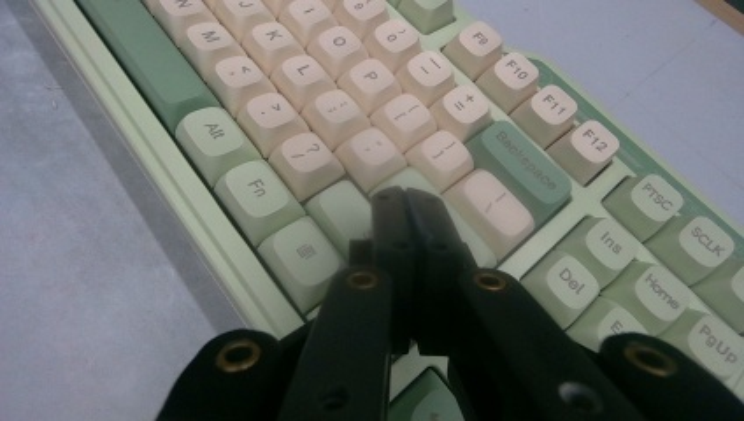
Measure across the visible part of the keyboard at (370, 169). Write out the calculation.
True span ≈ 20.7 cm
Edges: (125, 137), (724, 216)
Span in the image = √((724 - 125)² + (216 - 137)²) = 604 px
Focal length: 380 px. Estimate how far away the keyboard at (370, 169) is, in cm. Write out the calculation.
Distance from the camera = focal length · true span / span in the image = 380 · 20.7 / 604 = 13.0 cm
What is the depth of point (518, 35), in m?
0.219
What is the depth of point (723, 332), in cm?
10.9
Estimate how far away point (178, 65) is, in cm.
12.3
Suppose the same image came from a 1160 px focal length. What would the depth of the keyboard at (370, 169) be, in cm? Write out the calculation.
Distance from the camera = focal length · true span / span in the image = 1160 · 20.7 / 604 = 39.8 cm
